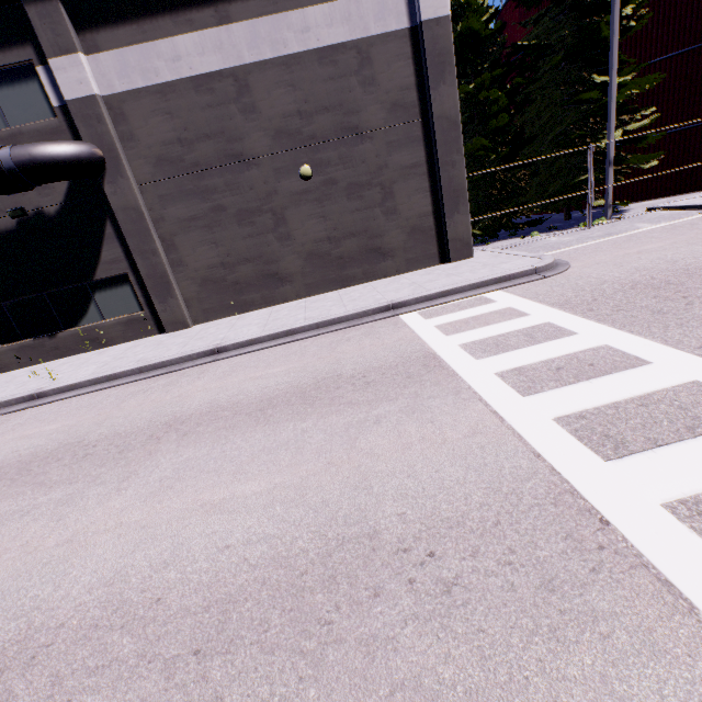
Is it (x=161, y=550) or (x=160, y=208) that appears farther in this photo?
(x=160, y=208)

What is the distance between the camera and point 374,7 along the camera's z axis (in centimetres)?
1075

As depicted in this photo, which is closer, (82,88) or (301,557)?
(301,557)

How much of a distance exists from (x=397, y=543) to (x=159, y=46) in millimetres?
14419

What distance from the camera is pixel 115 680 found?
2.60 meters

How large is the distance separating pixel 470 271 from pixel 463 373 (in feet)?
21.9

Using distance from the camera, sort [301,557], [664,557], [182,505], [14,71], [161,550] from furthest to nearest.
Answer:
1. [14,71]
2. [182,505]
3. [161,550]
4. [301,557]
5. [664,557]

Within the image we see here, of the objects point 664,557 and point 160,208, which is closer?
point 664,557

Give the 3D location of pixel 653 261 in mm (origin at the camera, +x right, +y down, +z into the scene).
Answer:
(7701, -2278, 8945)

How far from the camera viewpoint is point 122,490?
4828 millimetres

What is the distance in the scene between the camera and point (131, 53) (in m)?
10.4

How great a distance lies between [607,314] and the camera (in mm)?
6625

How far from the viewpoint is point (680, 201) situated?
14781mm

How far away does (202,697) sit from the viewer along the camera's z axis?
7.82 ft

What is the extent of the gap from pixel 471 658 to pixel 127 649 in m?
2.63

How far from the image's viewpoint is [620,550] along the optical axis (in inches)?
105

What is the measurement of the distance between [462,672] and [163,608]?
2490 millimetres

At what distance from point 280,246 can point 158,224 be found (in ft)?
13.6

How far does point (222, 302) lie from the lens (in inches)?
517

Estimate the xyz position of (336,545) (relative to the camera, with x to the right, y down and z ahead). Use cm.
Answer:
(-14, 180, 325)

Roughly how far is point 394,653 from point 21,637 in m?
3.32

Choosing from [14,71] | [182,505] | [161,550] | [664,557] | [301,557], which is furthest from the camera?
[14,71]

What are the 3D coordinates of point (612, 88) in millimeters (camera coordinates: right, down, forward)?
(9712, -9753, 13031)
